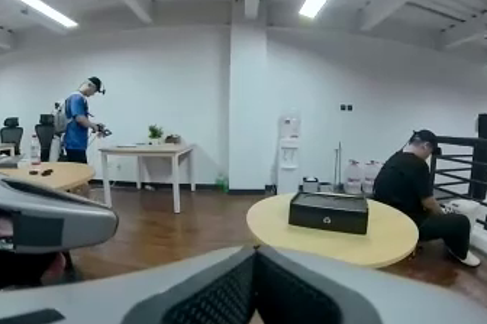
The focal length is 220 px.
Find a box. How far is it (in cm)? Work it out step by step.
Location: (331, 211)
Endpoints: (288, 208), (366, 215)
Apparent size = √((366 − 288)² + (215 − 208)²) = 78 px
Real size ≈ 23.7 cm
Distance from the camera = focal length × real size / apparent size = 220 × 23.7 / 78 = 66.8 cm
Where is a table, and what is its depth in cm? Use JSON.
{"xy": [274, 227], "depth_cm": 65.1}
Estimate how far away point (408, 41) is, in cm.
318.4
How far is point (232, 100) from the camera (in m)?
3.085
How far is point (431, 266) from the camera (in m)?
1.301
